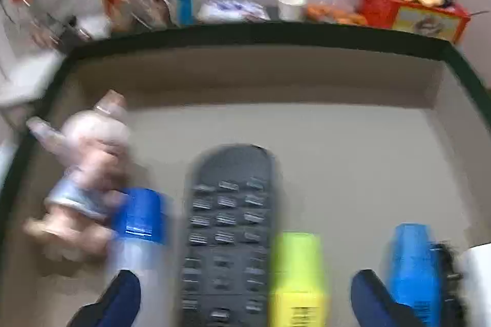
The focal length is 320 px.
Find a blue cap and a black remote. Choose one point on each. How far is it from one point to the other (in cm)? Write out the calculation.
Blue cap: at (141, 217), depth ≈ 14.0 cm
Black remote: at (225, 287), depth ≈ 13.2 cm
Gap in the image plane ≈ 4.9 cm
Depth gap = 14.0 - 13.2 = 0.8 cm
Straight-line distance = √(gap in the image plane² + depth gap²) = √(4.9² + 0.8²) = 5.0 cm
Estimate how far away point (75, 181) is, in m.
0.132
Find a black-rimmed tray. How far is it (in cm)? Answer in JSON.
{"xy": [251, 34], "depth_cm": 18.4}
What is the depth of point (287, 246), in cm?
14.2
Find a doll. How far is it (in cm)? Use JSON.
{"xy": [92, 170], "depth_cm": 13.3}
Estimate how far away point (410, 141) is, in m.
0.197
